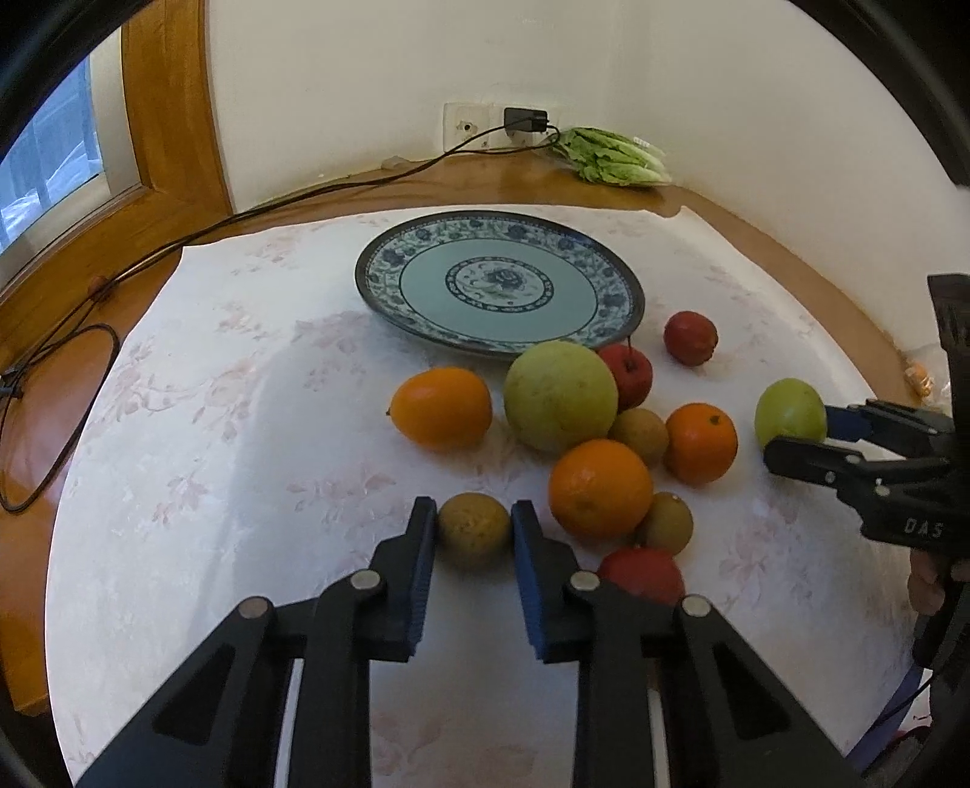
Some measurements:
The patterned plate near [490, 283] lies at roughly twenty-two centimetres from the camera.
The pale floral cloth near [240, 460] lies at roughly fourteen centimetres from the camera.
The oval orange fruit near [442, 408] lies at roughly thirteen centimetres from the camera.
The brown fruit near [638, 428] lies at roughly thirteen centimetres from the camera.
